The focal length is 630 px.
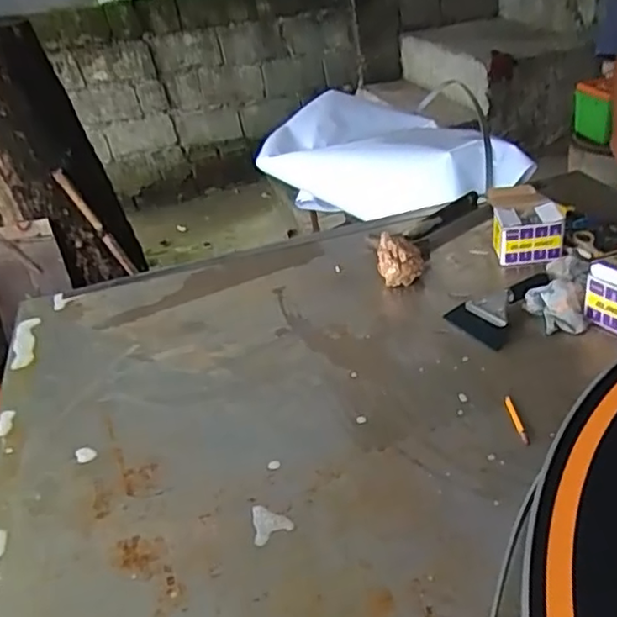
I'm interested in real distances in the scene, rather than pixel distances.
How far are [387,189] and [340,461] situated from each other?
1133 mm

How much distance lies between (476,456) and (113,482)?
0.45m

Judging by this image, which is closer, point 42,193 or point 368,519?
point 368,519

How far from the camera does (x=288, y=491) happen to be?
2.494 feet

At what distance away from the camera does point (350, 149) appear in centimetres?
182.4

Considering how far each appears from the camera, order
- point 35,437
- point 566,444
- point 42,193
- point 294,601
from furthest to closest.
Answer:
point 42,193
point 35,437
point 294,601
point 566,444

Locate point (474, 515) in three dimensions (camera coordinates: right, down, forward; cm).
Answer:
(18.5, 23.0, 67.6)

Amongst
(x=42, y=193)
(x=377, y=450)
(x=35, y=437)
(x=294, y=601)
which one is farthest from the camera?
(x=42, y=193)

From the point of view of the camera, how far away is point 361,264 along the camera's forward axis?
47.67 inches

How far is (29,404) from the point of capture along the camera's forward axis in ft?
3.31

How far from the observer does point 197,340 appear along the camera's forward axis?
1.07 meters

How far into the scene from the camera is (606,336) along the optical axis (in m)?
0.91

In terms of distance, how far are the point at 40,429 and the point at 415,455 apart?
0.54 meters

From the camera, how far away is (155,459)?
0.85m

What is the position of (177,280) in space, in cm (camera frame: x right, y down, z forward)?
(-24.7, -5.3, 128.6)

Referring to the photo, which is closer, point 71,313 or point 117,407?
point 117,407

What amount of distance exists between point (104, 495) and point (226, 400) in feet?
0.67

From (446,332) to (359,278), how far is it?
25.0 centimetres

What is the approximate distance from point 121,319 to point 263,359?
12.53 inches

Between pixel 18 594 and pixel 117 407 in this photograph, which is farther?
pixel 117 407

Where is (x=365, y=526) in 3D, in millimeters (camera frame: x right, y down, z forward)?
(66, 244, 698)

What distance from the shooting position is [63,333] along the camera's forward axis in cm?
116.5

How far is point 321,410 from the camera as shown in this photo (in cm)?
86.6
